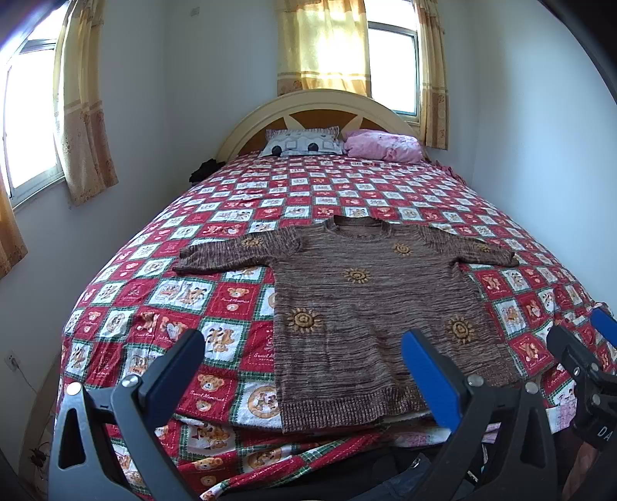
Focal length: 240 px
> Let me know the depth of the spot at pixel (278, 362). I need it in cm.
About 31.4 cm.
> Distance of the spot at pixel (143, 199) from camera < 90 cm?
No.
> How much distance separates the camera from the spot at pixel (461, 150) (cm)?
About 175.7 cm.
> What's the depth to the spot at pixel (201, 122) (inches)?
About 69.0 in.
